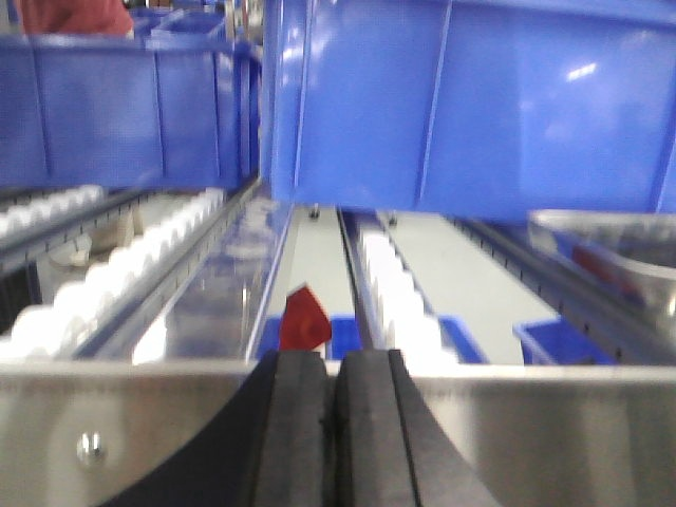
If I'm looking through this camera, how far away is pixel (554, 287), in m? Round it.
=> About 0.37 m
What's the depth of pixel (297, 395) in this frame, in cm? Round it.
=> About 9 cm
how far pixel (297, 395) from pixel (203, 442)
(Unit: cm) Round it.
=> About 2 cm
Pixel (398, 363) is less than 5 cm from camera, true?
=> No
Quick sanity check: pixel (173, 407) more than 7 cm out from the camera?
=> Yes
